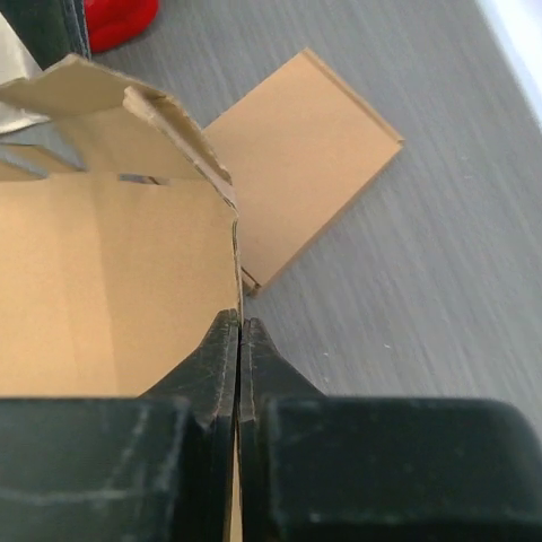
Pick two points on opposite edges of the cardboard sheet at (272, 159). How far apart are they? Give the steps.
True size ≈ 13.3 cm
Opposite edges: (226, 112), (332, 220)
Apparent size = √((332 − 226)² + (220 − 112)²) = 151 px
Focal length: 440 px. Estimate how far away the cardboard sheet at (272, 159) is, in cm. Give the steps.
Distance = focal length × true size ÷ apparent size = 440 × 13.3 ÷ 151 = 38.8 cm
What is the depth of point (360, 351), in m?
0.388
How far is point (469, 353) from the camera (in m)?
0.402
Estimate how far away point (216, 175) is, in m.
0.136
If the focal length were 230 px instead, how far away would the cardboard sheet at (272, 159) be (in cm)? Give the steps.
Distance = focal length × true size ÷ apparent size = 230 × 13.3 ÷ 151 = 20.3 cm
